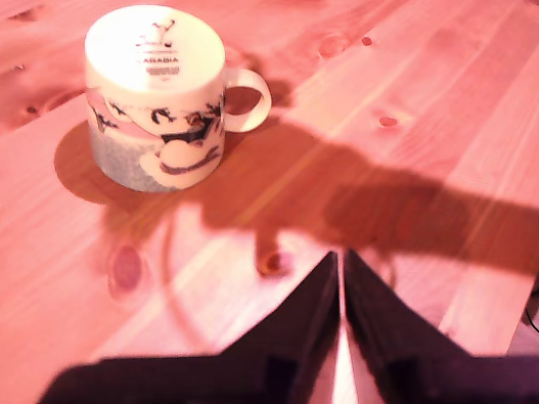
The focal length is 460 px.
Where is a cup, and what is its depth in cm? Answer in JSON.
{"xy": [160, 97], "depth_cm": 23.8}
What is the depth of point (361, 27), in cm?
45.3
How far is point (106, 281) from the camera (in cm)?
25.3
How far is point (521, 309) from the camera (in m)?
0.309
